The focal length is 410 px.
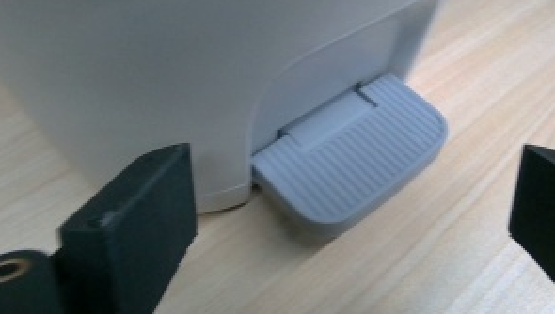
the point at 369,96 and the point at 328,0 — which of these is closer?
the point at 328,0

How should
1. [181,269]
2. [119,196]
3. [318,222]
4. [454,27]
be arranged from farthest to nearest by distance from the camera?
[454,27] → [181,269] → [318,222] → [119,196]

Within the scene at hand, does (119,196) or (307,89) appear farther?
(307,89)

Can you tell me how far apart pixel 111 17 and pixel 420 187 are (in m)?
0.133

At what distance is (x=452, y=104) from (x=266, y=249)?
11.5cm

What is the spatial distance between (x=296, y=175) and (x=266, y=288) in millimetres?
42

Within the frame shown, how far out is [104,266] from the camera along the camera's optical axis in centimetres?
6.7

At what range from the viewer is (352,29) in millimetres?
102

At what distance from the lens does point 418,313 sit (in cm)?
14.1

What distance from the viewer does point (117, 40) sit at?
0.083 metres

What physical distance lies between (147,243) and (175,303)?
2.97 inches

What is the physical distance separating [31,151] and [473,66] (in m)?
0.211

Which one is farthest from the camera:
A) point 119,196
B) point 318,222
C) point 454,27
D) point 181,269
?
point 454,27

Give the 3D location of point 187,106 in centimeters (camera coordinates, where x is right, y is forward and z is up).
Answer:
(-2.1, 10.1, 1.2)

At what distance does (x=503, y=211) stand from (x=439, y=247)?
0.035m

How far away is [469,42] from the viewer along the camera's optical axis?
0.217 metres

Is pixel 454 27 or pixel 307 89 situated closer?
pixel 307 89

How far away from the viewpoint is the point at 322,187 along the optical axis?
13.5 centimetres

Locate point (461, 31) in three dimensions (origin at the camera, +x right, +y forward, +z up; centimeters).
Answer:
(10.6, 22.3, 7.3)

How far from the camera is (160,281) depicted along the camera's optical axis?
0.081m

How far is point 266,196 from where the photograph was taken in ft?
0.540

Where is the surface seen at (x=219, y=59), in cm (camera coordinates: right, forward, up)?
(-1.3, 9.1, 2.2)

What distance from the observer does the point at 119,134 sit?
111 millimetres
